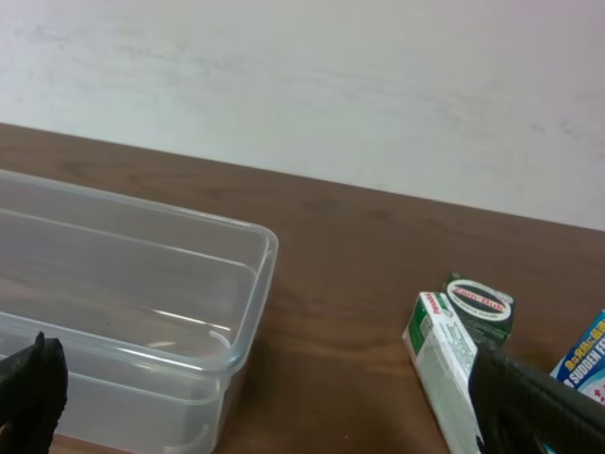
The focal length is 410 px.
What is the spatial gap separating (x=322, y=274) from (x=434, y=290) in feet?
0.39

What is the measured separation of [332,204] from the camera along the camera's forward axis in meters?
0.55

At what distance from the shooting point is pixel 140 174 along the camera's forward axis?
528 millimetres

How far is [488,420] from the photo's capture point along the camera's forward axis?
3.63 inches

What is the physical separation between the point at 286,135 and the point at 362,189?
0.452 feet

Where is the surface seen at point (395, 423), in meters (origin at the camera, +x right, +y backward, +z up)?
(0.063, -0.289, -0.136)

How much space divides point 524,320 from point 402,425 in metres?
0.20

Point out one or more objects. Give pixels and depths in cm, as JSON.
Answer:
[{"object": "white-green box", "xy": [448, 366], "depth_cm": 28.1}, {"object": "small dark green box", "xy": [480, 304], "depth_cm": 38.1}]

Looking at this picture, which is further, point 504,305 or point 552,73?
point 552,73

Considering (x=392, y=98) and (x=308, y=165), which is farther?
(x=308, y=165)

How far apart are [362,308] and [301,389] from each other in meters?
0.11

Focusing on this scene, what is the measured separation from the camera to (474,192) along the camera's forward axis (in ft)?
2.02

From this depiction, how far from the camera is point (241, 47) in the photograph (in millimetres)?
534

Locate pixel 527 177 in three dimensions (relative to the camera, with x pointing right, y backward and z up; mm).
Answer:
(313, -598, 70)

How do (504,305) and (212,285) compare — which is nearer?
(212,285)

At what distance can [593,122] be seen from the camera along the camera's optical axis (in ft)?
1.83

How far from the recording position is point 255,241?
0.937 feet

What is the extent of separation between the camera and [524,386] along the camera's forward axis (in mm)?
81
